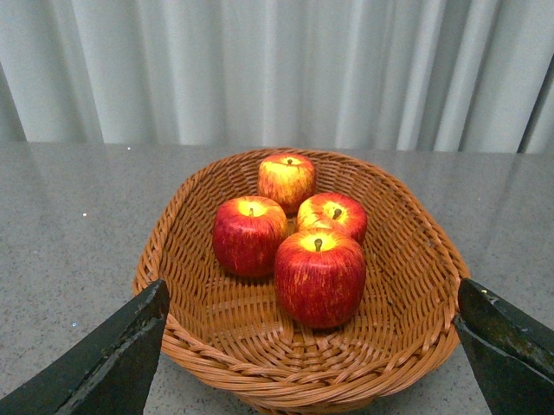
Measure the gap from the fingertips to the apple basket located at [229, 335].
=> 17.8 centimetres
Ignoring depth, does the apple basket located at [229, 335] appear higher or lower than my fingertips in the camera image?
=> lower
